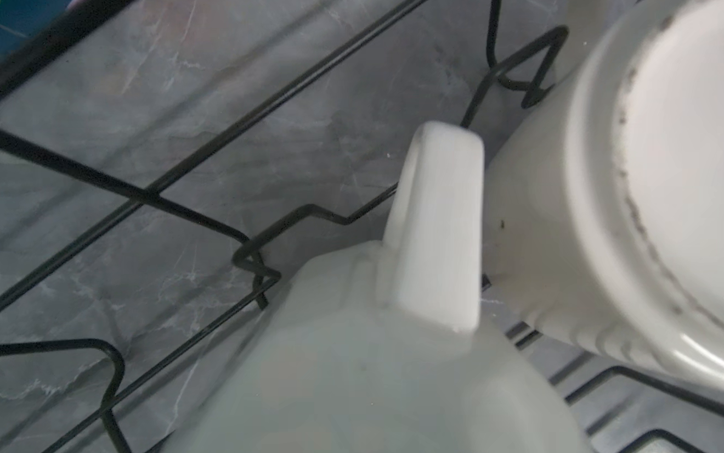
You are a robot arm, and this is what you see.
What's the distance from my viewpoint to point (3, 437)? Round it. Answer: approx. 18 centimeters
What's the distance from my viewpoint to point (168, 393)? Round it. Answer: approx. 18 centimeters
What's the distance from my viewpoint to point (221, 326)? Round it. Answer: approx. 18 centimeters
